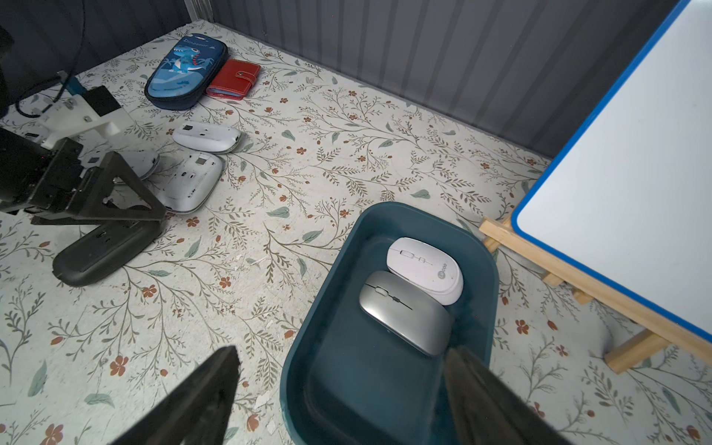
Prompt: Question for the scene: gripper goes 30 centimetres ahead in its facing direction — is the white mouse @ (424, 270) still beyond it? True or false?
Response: False.

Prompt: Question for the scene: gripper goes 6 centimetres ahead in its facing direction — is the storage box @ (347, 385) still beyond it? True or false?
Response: True.

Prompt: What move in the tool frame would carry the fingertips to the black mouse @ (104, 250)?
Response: Left by 29.6 centimetres, down by 8.1 centimetres and forward by 19.0 centimetres.

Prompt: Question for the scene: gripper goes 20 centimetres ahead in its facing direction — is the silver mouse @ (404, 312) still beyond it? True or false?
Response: False.

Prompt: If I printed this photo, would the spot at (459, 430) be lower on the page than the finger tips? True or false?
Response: True.

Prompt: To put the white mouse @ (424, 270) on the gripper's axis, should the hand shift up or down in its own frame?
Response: Down.

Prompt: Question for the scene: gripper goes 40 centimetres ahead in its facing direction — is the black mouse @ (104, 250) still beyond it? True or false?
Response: False.

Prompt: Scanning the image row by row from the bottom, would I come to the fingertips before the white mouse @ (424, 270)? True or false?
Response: True.

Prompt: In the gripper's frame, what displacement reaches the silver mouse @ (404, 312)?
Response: Right by 6.5 centimetres, down by 12.3 centimetres and forward by 14.3 centimetres.

